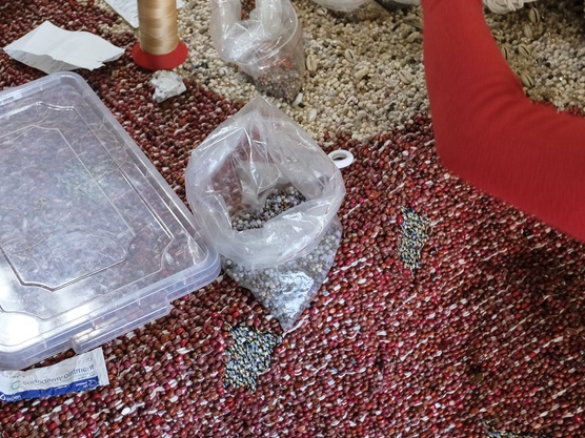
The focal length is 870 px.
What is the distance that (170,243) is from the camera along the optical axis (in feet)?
3.00

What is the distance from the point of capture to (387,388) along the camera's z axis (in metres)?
0.89

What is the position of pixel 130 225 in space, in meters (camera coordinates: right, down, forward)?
(-0.17, 0.01, 0.93)

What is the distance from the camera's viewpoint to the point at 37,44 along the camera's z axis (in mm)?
1099

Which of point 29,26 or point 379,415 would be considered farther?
point 29,26

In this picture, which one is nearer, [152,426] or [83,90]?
[152,426]

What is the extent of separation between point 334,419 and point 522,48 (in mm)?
550

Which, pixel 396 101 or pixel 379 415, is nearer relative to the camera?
pixel 379 415

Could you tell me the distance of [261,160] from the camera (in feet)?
3.12

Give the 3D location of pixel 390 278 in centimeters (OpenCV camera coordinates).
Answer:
(10, 6, 94)

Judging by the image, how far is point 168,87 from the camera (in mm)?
1066

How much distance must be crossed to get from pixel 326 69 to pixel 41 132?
1.21 ft

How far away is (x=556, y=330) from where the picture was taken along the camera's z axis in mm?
940

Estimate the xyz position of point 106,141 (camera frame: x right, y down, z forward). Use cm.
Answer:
(-22, -9, 101)

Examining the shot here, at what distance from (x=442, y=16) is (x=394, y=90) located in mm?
243

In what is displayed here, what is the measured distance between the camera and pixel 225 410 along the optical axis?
84 centimetres

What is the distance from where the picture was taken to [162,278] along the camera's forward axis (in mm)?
876

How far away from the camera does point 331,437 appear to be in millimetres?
852

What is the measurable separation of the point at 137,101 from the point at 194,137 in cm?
10

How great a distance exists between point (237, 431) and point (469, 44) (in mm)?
421

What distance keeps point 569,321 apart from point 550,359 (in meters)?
0.05
